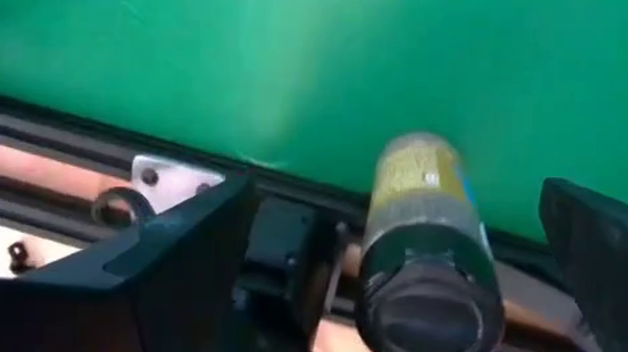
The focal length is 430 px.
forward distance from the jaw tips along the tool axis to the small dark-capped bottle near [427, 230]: 18 millimetres
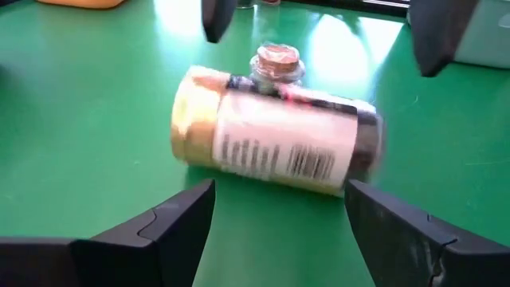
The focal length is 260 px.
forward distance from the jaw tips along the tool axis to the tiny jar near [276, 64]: 47 millimetres
